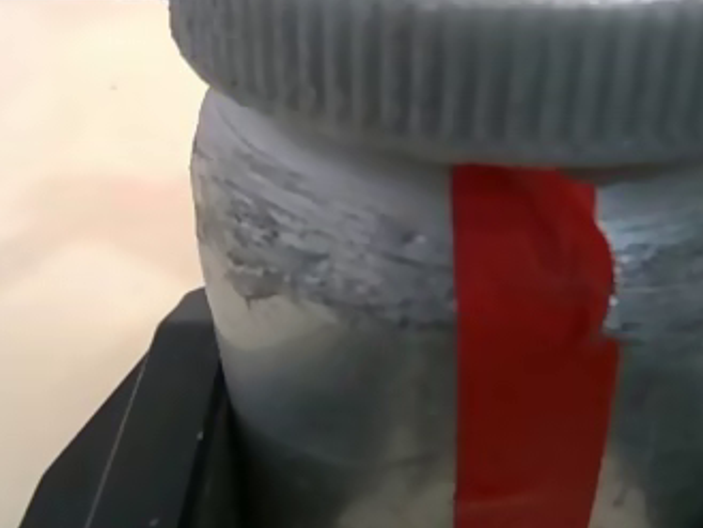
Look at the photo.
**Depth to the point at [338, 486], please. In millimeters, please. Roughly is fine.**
about 63 millimetres

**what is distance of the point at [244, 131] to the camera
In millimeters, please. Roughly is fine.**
about 59 millimetres

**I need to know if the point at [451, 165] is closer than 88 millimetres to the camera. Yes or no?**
yes

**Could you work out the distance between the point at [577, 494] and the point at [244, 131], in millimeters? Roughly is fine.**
about 35 millimetres

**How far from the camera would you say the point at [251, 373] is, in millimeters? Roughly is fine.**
about 63 millimetres

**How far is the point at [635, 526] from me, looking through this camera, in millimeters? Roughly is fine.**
about 63 millimetres

